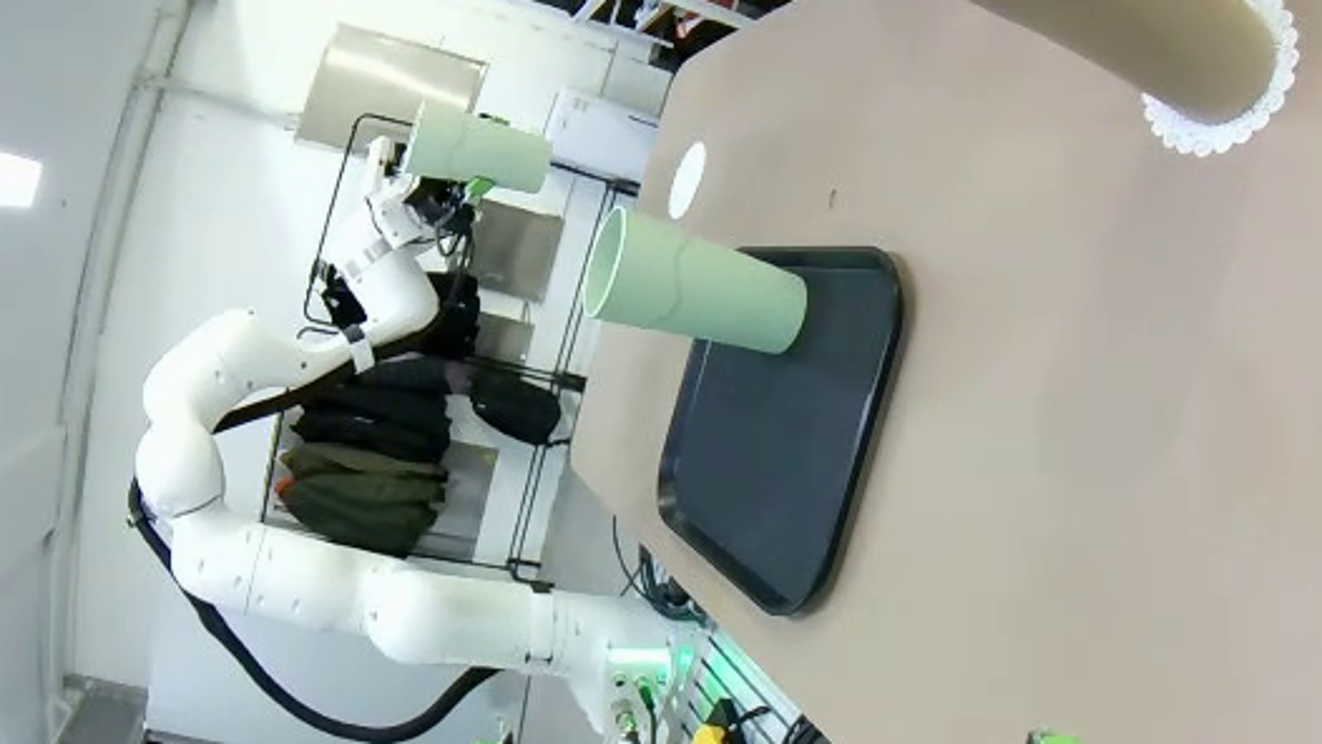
1. Longest side of the mint cup at (654,275) — how long?
1) 17.1 centimetres
2) 8.1 centimetres
3) 11.8 centimetres
1
2. the mint cup at (654,275) how wide
1) 12.7 centimetres
2) 6.9 centimetres
3) 3.7 centimetres
2
3. So how far away from us is the mint cup at (654,275) in this picture?
1) 88.9 centimetres
2) 62.8 centimetres
3) 44.4 centimetres
4) 125.8 centimetres
2
4. If you stretched a string from the mint cup at (654,275) straight to the black tray at (772,431), how long would it be?
1) 9.0 centimetres
2) 5.1 centimetres
3) 15.9 centimetres
3
